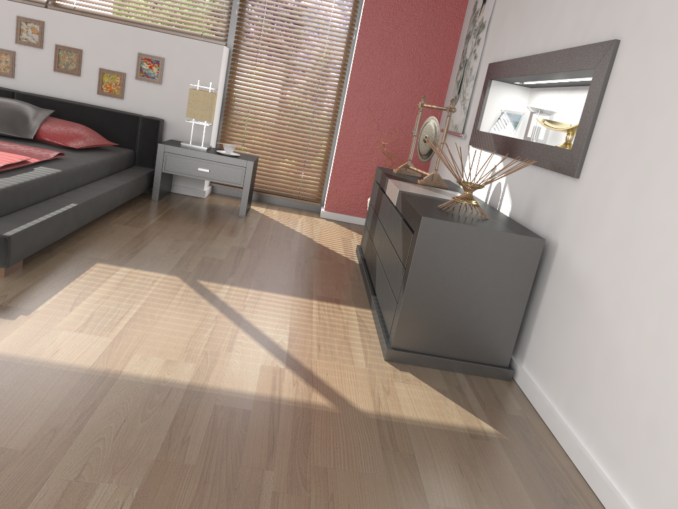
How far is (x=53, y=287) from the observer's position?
243 cm

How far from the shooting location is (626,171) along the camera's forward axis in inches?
76.1

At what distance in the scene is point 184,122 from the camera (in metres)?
4.65

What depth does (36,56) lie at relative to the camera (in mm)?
4479

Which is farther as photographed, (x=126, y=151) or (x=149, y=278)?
(x=126, y=151)

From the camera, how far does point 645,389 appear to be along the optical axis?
5.36 feet

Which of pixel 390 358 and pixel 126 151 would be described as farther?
pixel 126 151

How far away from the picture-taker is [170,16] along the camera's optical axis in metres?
4.76

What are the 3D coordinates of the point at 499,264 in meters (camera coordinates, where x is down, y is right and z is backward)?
(0.04, 0.63, -2.32)

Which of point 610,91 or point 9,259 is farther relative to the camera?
point 9,259

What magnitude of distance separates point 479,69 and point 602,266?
7.65 ft

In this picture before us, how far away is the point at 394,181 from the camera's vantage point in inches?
125

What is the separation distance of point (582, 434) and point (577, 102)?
69.0 inches

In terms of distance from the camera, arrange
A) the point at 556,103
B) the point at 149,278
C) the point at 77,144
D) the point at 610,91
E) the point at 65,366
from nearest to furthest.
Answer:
the point at 65,366
the point at 610,91
the point at 149,278
the point at 556,103
the point at 77,144

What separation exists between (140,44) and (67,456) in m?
3.79

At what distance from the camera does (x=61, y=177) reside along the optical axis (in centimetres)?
319

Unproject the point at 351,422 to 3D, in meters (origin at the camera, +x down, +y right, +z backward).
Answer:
(0.53, 0.04, -1.87)

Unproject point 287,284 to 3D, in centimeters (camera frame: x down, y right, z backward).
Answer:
(16, -27, -308)

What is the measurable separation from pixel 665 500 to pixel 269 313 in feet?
5.45

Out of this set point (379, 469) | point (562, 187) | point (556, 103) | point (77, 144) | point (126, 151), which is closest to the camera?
point (379, 469)

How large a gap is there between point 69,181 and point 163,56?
1646 millimetres

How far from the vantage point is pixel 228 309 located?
2581mm

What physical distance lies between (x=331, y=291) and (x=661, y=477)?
1863mm
